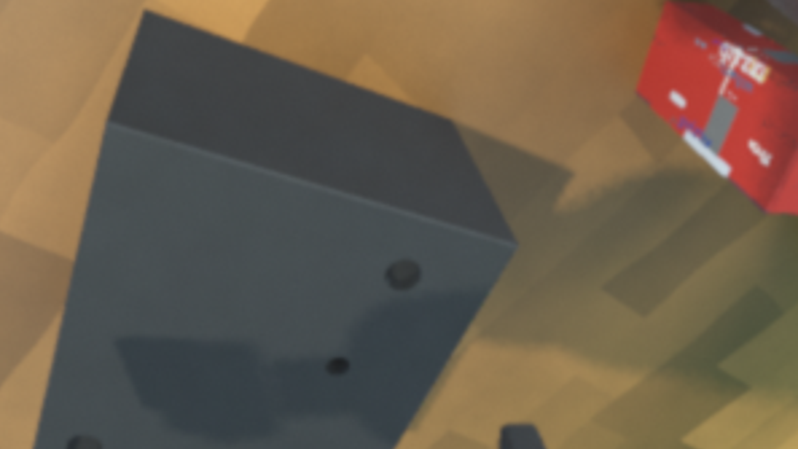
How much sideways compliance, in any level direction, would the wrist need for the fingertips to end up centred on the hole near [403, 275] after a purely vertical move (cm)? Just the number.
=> 3.2
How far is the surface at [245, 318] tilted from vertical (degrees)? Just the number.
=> 90
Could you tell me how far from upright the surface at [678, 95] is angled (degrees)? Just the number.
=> 0
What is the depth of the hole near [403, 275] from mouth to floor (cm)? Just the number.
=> 0.4
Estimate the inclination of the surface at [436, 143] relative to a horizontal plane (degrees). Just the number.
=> 90
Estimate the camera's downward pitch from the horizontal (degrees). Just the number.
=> 56
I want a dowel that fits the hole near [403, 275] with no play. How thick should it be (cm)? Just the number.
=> 0.8
